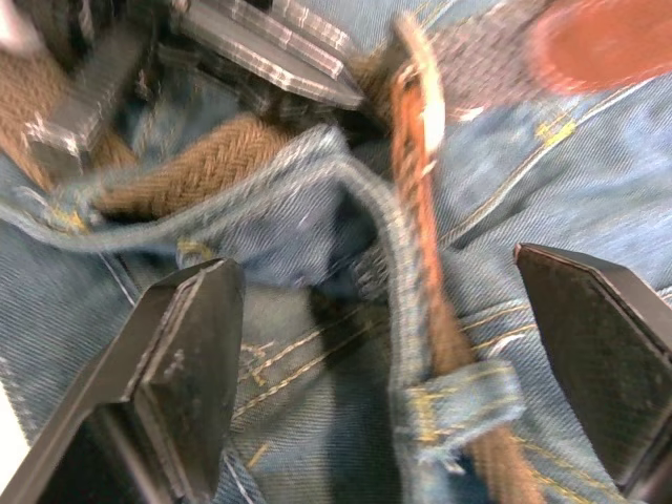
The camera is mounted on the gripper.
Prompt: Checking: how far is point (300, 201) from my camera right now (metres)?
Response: 0.105 metres

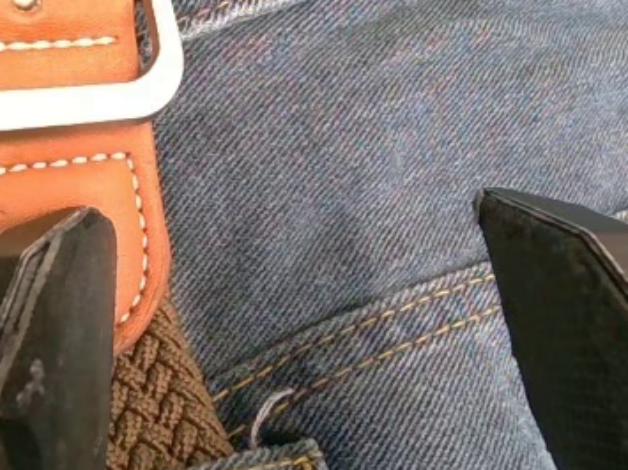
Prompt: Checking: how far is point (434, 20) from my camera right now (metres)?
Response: 0.147 metres

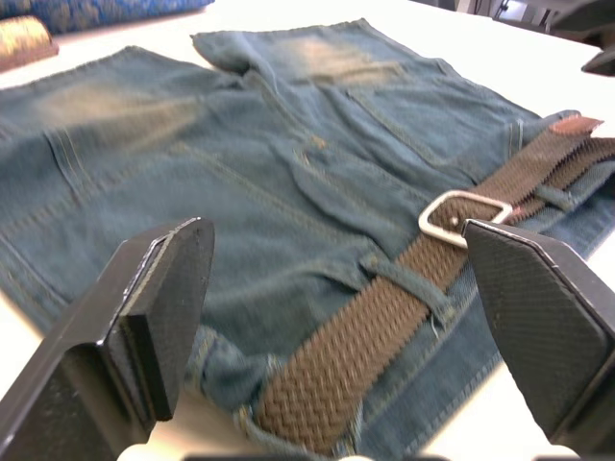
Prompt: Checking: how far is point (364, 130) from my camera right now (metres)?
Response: 0.341 metres

